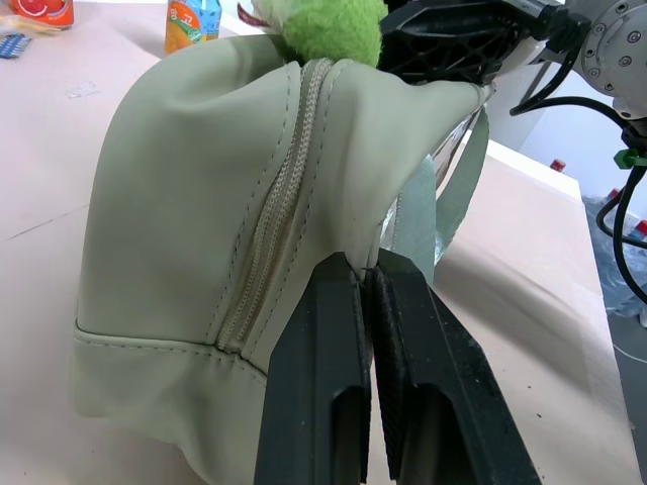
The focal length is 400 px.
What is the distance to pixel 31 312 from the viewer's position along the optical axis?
19.3cm

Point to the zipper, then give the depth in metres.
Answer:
[271,231], 0.109 metres

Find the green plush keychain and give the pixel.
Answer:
(334, 25)

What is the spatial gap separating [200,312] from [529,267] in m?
0.361

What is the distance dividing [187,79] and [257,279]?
0.191ft

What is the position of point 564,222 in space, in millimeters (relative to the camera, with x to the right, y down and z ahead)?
(311, -26, 510)

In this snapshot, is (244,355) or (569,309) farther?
(569,309)

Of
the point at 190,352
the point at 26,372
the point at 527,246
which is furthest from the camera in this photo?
the point at 527,246

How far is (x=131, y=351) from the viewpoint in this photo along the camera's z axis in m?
0.120

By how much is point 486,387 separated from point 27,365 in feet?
0.640

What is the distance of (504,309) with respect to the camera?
32.4 cm

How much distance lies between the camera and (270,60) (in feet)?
0.387

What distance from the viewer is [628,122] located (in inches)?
9.87

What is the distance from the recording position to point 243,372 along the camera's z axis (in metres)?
0.121

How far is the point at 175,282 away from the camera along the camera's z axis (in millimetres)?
115

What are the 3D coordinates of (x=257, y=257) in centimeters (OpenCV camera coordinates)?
(-1.9, 0.4, 11.2)

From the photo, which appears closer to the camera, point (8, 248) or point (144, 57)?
point (8, 248)

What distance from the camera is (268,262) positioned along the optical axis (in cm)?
11.2
